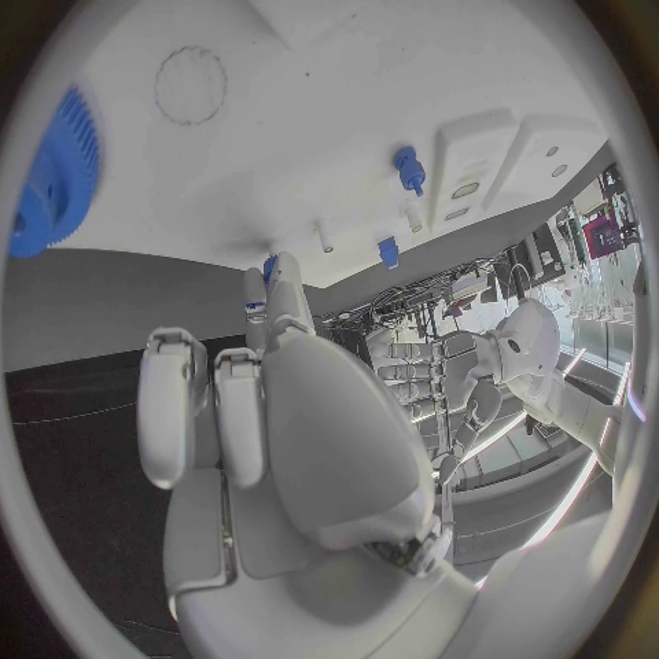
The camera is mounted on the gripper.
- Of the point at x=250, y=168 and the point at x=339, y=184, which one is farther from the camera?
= point at x=339, y=184
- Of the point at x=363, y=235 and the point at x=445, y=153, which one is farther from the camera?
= point at x=363, y=235
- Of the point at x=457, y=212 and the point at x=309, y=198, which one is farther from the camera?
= point at x=457, y=212
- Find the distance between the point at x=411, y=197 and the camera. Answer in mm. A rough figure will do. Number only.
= 118
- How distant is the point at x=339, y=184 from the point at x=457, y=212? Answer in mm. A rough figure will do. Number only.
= 125
